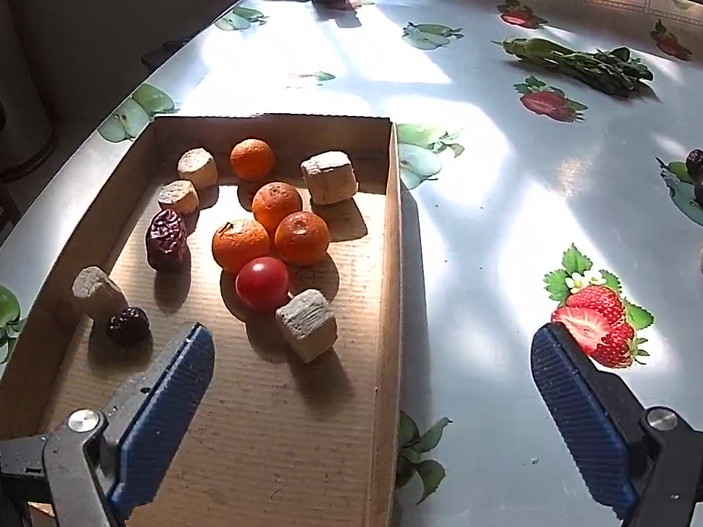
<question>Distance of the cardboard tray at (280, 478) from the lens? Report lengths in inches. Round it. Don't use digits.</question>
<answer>Seven inches</answer>
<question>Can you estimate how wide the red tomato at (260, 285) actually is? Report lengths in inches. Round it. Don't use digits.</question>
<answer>One inch</answer>
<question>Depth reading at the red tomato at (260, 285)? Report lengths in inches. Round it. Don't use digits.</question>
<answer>Nine inches</answer>
